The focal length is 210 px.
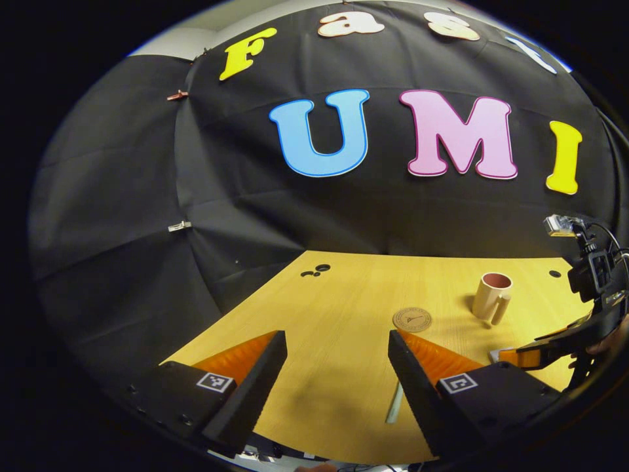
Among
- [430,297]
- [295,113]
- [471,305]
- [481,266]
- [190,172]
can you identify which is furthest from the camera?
[190,172]

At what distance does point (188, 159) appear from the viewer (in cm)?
69.1

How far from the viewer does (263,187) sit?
73.8 cm

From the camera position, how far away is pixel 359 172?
606 millimetres

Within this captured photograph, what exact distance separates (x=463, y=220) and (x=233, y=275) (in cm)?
88.2

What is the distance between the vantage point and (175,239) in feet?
2.21

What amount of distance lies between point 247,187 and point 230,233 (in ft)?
0.69

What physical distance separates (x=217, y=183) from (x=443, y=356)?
86.7 cm

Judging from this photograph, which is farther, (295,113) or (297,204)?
(297,204)

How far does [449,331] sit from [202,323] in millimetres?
861

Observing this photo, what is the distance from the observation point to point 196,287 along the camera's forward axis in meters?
0.73

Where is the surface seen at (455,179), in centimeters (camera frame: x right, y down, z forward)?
(41.3, -19.8, 50.2)

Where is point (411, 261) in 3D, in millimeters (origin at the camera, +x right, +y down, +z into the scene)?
(317, 94, 631)

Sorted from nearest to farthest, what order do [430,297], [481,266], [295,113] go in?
[430,297]
[481,266]
[295,113]

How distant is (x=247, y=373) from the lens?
8.5 centimetres

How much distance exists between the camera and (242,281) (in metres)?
0.82

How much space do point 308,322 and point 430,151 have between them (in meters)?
0.60

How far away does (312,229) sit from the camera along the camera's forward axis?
2.481 feet

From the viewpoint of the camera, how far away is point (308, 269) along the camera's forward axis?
2.222ft

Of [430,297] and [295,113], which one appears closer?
[430,297]

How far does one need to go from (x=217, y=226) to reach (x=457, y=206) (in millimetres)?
852

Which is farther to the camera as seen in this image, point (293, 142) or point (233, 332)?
point (293, 142)

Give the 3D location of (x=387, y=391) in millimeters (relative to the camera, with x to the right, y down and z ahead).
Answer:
(101, 266, 219)
